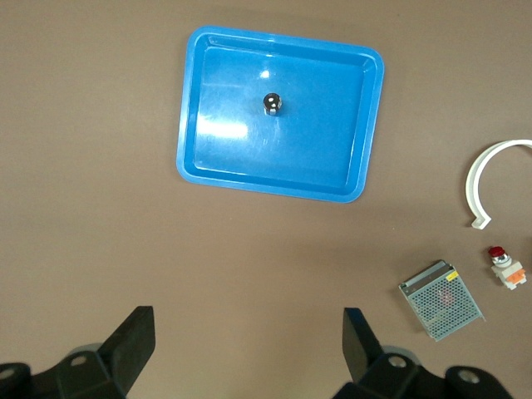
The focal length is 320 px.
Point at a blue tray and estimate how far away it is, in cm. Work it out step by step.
Pixel: (315, 141)
Edge pixels: (181, 101), (375, 127)
Size in pixels = sqrt((375 - 181)^2 + (127 - 101)^2) = 196 px
Actual size ≈ 33.5 cm
Distance from the camera = focal length * actual size / size in pixels = 320 * 33.5 / 196 = 54.7 cm
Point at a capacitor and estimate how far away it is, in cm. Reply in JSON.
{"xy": [272, 103], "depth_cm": 52.4}
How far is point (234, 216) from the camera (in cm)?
60.5
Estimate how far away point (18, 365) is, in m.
0.10
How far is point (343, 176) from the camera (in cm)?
59.2
